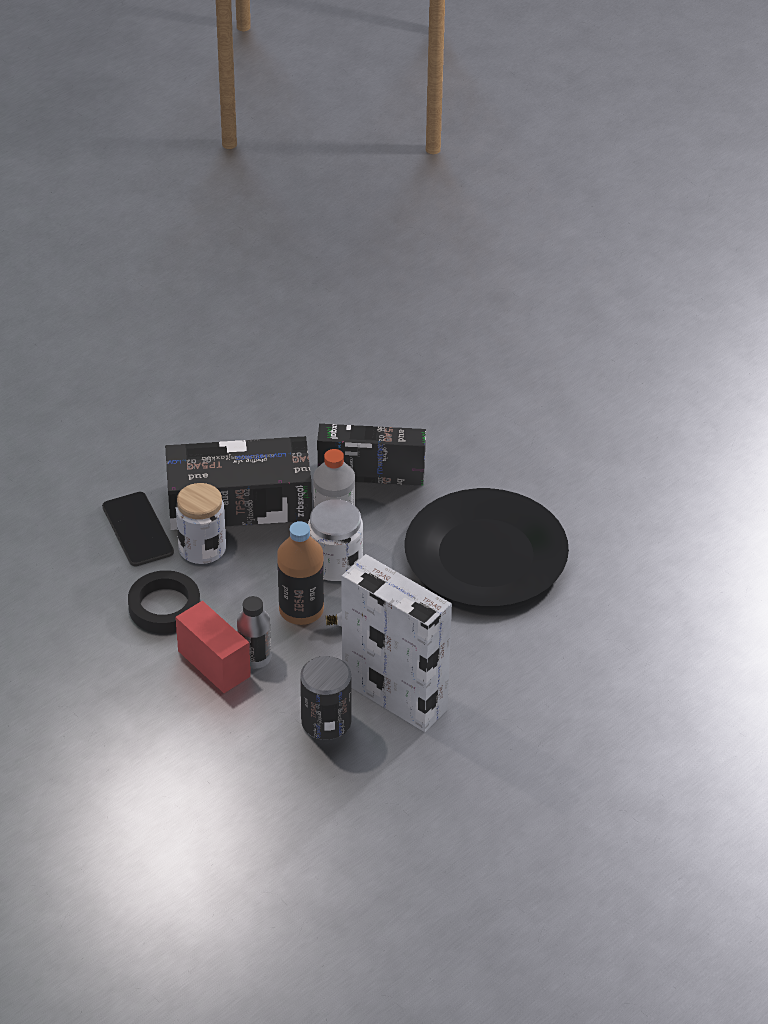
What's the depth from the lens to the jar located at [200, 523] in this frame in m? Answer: 3.94 m
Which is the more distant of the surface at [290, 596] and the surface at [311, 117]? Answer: the surface at [311, 117]
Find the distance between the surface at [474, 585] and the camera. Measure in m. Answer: 3.97 m
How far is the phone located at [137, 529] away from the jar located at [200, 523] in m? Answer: 0.16 m
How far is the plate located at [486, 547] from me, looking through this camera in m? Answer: 4.03 m
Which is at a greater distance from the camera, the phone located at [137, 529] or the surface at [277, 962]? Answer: the phone located at [137, 529]
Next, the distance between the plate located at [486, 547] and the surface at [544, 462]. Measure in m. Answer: 0.22 m
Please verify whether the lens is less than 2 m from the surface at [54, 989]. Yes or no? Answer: no
